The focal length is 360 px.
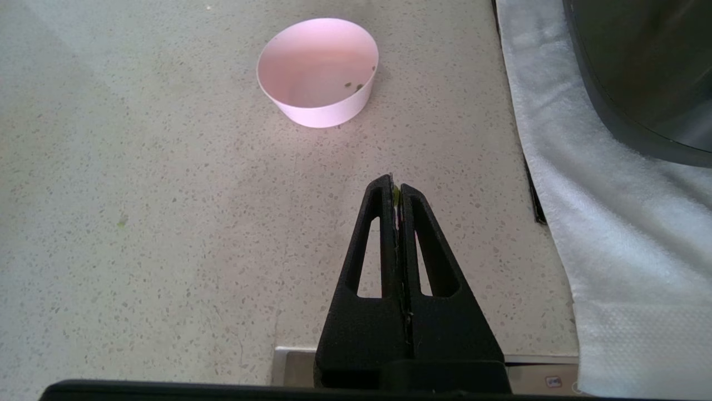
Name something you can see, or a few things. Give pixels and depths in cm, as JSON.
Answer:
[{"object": "pink bowl", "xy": [316, 70], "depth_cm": 38.4}, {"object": "white towel", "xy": [584, 194], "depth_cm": 29.8}]

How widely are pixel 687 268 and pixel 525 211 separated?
12.2 cm

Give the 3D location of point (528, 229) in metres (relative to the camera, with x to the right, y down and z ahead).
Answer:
(0.142, 0.020, 0.301)

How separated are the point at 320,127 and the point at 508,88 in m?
0.193

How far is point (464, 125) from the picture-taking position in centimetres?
35.1

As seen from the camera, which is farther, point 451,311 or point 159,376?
point 159,376

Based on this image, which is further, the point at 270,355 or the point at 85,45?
the point at 85,45

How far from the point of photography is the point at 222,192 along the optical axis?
1.141 ft

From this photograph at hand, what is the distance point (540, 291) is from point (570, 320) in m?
0.029

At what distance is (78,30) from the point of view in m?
0.464

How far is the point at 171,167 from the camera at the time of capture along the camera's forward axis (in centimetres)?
36.2

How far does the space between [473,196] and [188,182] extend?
27.0 cm

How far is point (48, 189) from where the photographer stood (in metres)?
0.368

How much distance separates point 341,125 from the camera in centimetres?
36.5

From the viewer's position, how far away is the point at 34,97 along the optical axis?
1.379 ft

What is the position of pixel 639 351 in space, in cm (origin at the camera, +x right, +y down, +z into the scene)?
(20.4, 10.5, 26.1)

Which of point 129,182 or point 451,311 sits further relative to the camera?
point 129,182

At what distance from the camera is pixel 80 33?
1.512 feet
